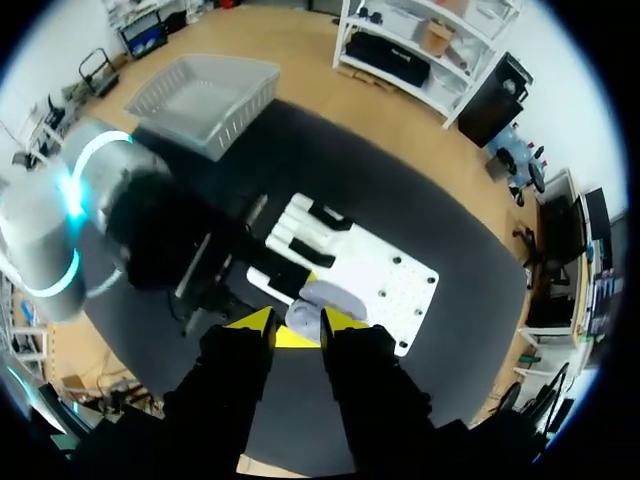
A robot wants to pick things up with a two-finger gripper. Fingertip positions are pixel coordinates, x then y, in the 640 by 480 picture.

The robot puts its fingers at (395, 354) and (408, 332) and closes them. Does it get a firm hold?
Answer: Yes

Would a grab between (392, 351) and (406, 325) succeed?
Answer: No

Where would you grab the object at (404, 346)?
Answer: [[399, 355], [406, 333]]

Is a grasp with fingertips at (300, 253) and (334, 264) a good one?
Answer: No

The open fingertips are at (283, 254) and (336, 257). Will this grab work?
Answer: No

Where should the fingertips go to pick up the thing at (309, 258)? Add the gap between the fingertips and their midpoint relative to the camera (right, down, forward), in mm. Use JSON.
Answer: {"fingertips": [[303, 268], [316, 244]], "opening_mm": 41, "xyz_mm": [5, 34, 318]}

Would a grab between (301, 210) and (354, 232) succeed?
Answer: Yes

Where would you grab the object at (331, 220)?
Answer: [[322, 232], [333, 211]]

